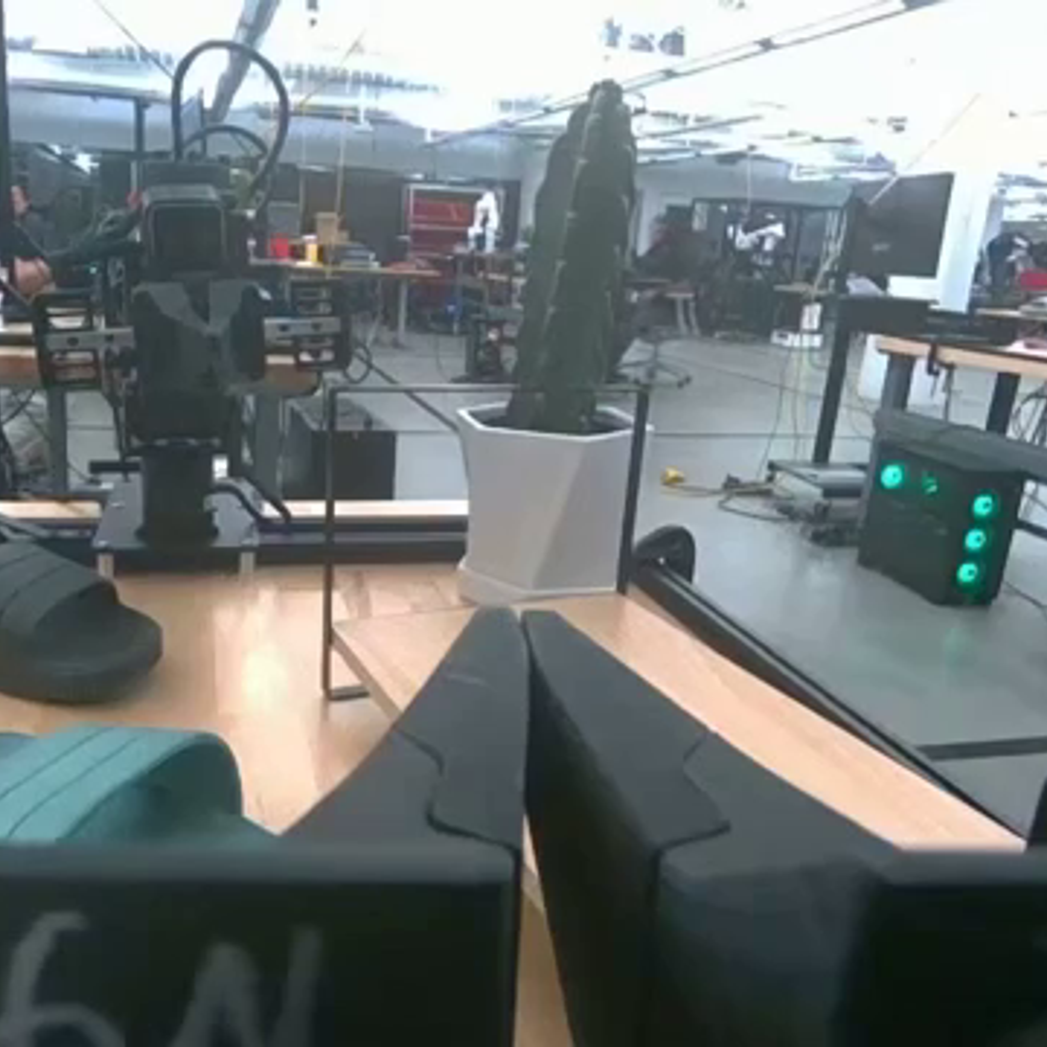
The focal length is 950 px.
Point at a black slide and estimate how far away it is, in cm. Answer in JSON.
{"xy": [10, 620], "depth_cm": 52.8}
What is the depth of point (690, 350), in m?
5.151
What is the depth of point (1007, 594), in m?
3.517
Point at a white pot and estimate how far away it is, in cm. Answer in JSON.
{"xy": [548, 481], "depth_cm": 65.3}
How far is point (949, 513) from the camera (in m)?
3.419
